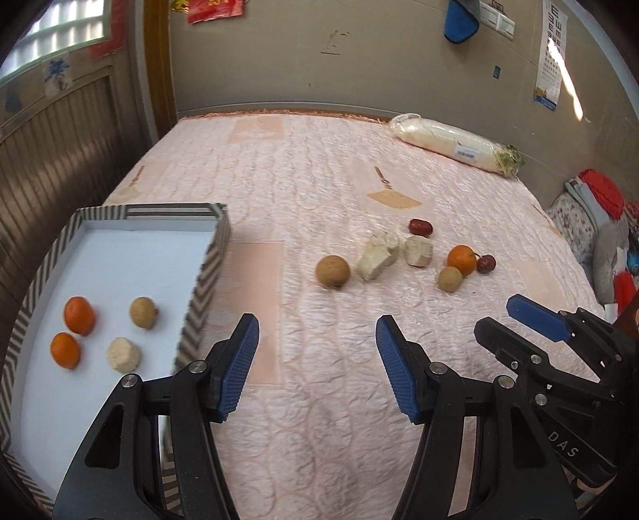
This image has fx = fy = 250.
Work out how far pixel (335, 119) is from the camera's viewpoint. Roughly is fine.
About 49 centimetres
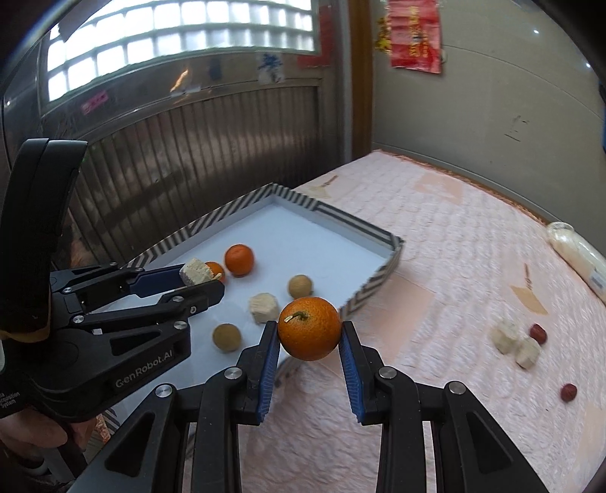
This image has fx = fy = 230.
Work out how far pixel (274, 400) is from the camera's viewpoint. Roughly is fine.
About 16 centimetres
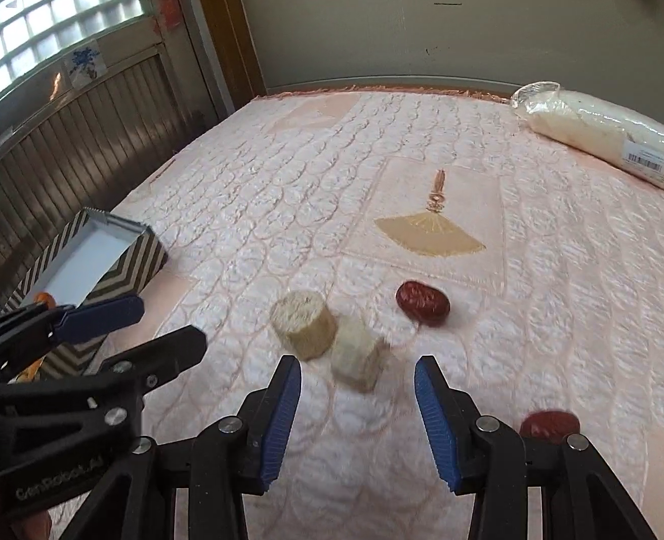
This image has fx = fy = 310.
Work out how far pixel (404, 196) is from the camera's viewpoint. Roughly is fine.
About 23 centimetres
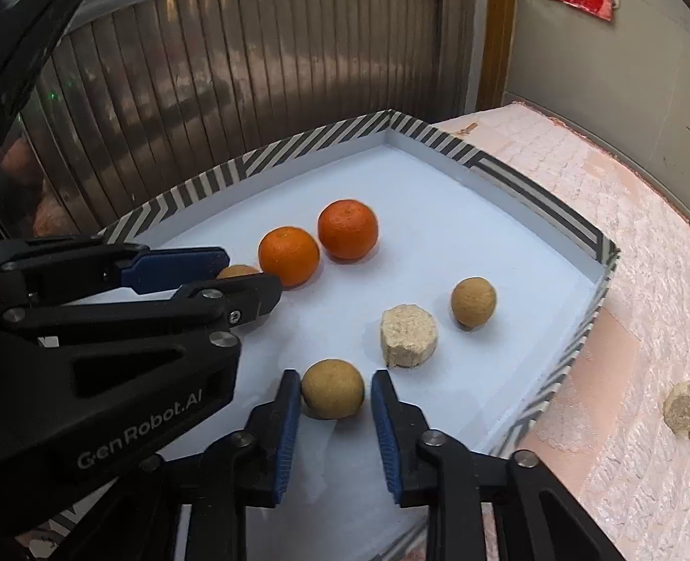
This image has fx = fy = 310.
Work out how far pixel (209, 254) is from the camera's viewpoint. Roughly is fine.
About 14 centimetres
